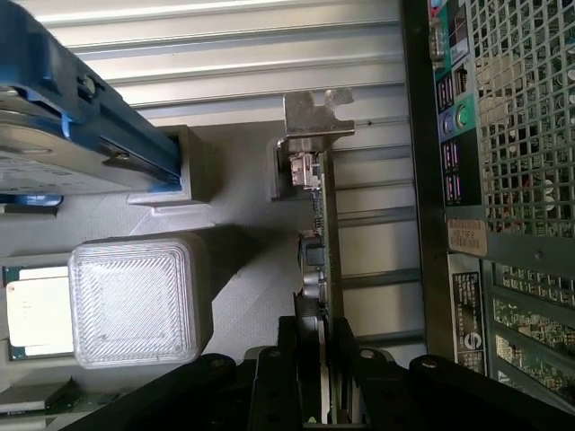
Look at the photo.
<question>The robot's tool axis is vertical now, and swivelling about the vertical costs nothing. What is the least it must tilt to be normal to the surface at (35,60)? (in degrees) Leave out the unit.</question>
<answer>86</answer>
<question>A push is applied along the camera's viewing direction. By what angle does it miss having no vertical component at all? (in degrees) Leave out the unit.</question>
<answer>87</answer>
